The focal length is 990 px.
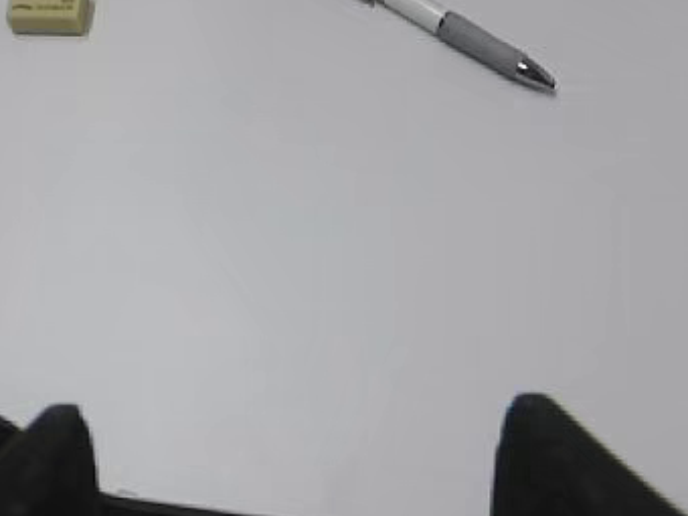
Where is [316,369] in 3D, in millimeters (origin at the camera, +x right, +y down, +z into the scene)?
(-10, 40, 355)

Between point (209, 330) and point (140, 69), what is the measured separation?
12.8cm

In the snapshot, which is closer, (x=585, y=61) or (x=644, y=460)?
(x=644, y=460)

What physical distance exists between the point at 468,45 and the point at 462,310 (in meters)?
0.119

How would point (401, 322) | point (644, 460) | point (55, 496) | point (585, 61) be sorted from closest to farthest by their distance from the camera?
point (55, 496), point (644, 460), point (401, 322), point (585, 61)

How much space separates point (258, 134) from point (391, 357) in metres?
0.111

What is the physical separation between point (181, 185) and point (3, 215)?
71 millimetres

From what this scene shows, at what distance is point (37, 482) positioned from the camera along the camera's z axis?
95 mm

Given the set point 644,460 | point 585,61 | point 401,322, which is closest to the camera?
point 644,460

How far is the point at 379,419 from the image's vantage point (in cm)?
34.5

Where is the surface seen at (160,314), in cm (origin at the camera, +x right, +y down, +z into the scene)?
(-6.8, 2.1, 36.7)

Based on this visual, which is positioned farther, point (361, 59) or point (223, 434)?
point (361, 59)

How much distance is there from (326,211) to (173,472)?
115mm

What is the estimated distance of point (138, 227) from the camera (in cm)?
38.5

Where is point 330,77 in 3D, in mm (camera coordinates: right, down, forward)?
(-6, -75, 416)

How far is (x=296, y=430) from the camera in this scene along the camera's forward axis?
13.56 inches

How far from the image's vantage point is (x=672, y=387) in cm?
34.7

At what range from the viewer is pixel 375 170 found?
393 mm

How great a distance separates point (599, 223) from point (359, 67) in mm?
119

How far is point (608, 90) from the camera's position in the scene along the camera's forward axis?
407mm

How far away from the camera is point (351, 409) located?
347 millimetres

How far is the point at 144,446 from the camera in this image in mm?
343
